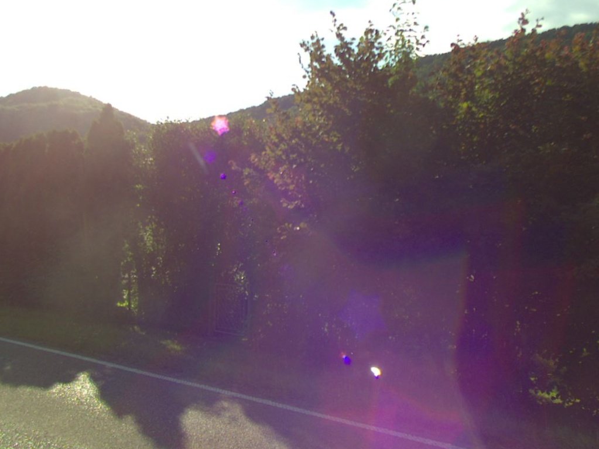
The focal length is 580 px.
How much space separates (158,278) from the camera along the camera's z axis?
12449 mm

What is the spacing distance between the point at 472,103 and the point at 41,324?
26.8ft

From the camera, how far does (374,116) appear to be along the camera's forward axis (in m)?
7.28

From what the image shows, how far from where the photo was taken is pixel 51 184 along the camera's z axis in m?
13.7

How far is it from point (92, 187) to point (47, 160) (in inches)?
70.7

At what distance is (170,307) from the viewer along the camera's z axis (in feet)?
41.6

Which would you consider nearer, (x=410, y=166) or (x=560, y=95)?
(x=410, y=166)

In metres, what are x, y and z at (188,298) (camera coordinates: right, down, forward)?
(-2.31, 1.50, 11.97)

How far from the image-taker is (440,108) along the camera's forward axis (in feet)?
23.7

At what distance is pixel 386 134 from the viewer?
6.97 meters

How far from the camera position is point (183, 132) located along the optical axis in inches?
458

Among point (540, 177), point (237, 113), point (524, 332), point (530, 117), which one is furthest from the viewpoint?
point (237, 113)

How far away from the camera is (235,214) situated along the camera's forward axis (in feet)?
35.9

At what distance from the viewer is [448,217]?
7.86 m

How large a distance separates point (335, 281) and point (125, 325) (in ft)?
18.3

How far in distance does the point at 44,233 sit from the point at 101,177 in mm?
2458

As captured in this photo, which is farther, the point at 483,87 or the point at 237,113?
the point at 237,113

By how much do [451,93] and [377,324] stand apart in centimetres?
387

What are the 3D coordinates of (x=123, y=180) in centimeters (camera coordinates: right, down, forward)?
(-384, -94, 1246)

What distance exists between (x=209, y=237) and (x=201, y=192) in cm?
135

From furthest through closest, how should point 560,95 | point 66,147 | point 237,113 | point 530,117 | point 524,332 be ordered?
point 66,147 → point 237,113 → point 524,332 → point 560,95 → point 530,117

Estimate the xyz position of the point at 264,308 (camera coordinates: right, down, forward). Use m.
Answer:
(-0.80, 1.82, 12.92)

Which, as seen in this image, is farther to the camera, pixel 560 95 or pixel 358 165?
pixel 560 95
